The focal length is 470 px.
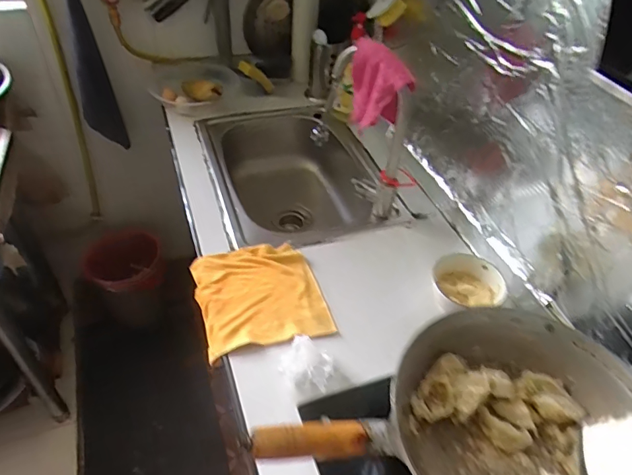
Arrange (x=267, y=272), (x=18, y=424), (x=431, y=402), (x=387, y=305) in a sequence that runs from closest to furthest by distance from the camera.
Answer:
(x=431, y=402), (x=267, y=272), (x=387, y=305), (x=18, y=424)

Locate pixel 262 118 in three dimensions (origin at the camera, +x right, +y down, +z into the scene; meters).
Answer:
(-0.146, -0.326, 1.286)

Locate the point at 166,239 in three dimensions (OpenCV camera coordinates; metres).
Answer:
(-0.550, 0.006, 1.730)

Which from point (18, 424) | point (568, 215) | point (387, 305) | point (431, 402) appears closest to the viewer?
point (431, 402)

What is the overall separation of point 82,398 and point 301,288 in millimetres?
991

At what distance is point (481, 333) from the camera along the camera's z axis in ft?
2.14

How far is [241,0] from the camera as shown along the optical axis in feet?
3.79

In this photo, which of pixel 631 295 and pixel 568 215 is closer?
pixel 631 295

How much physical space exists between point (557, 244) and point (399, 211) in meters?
0.34

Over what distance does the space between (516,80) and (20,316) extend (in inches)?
54.24

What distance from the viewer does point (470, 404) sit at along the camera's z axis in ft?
1.96

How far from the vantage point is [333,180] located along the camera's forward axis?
54.52 inches

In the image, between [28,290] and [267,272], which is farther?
[28,290]

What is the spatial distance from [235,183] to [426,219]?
541 millimetres

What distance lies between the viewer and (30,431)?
1379 mm

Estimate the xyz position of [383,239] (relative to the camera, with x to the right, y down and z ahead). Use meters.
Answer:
(0.140, 0.005, 0.978)

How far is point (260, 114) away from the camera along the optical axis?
128.7cm

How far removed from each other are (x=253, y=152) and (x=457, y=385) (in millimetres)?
866

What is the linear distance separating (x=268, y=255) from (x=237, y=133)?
0.48 meters

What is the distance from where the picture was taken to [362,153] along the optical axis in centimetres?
125.9

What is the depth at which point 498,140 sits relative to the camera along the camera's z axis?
83.7 cm

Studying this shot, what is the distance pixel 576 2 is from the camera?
631 millimetres

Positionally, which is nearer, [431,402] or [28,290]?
[431,402]
